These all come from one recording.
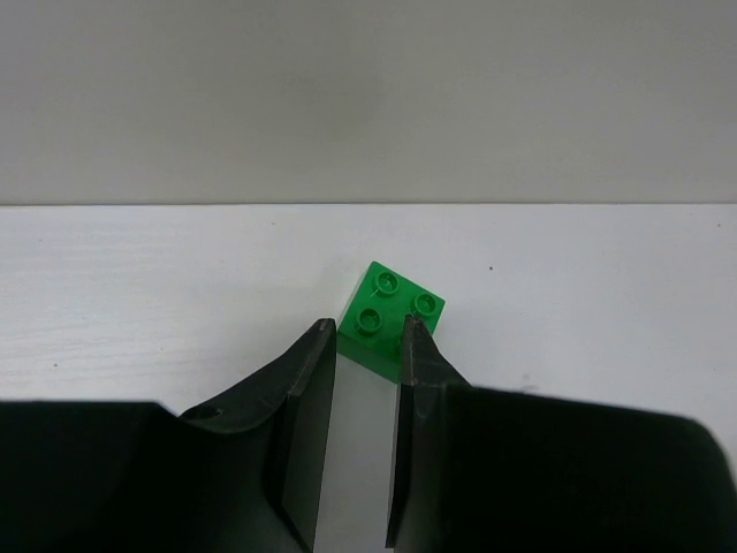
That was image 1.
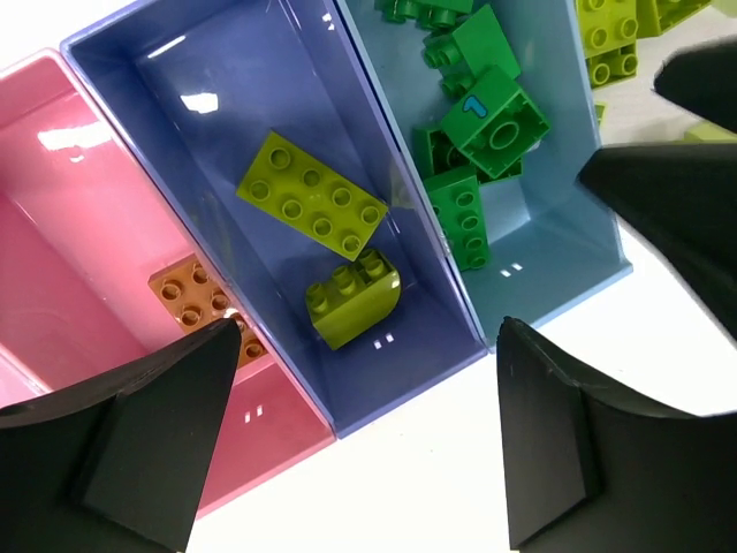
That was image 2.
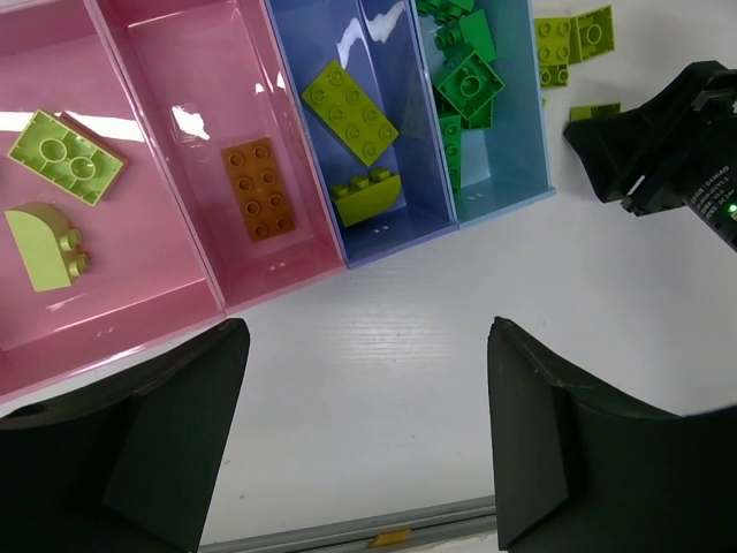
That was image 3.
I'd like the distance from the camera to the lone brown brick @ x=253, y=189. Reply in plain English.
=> Somewhere near 29.8 cm.
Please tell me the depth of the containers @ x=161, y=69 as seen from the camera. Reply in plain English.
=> That's 26.8 cm.
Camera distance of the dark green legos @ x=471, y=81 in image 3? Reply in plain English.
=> 28.8 cm from the camera.
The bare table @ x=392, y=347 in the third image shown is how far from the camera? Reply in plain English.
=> 38.1 cm or so.
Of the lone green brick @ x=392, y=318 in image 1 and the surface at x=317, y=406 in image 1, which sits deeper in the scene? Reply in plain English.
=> The lone green brick @ x=392, y=318 in image 1 sits farther back.
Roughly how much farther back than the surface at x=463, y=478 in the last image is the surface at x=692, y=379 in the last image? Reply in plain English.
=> That's about 6.8 cm.
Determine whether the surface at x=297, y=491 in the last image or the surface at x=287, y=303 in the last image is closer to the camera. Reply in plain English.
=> I'd say the surface at x=287, y=303 in the last image.
